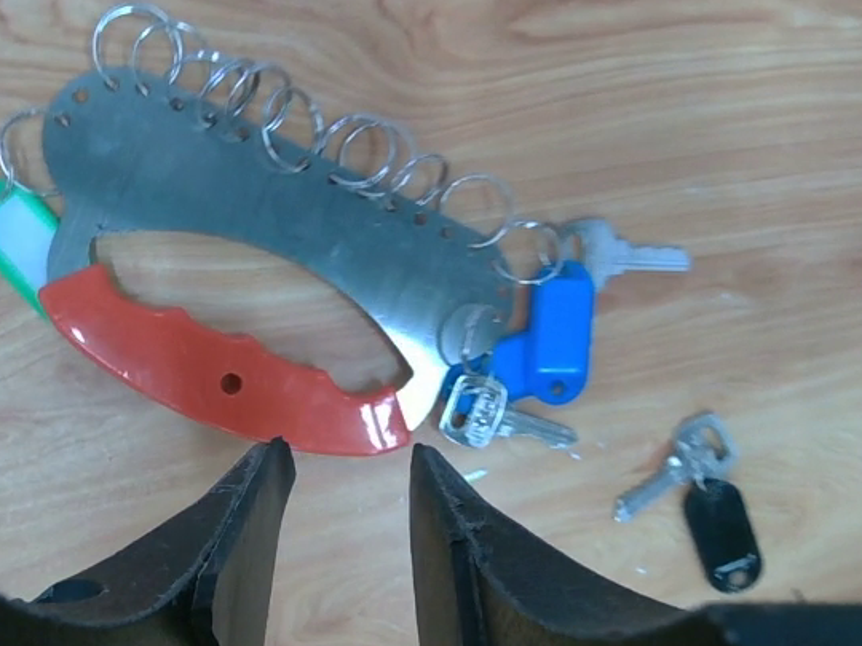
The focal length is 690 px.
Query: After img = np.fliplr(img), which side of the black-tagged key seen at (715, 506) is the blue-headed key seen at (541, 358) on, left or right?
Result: Right.
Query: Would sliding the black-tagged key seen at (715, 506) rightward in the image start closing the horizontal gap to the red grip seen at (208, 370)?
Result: No.
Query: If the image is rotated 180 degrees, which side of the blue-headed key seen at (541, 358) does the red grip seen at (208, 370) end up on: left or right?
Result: Right.
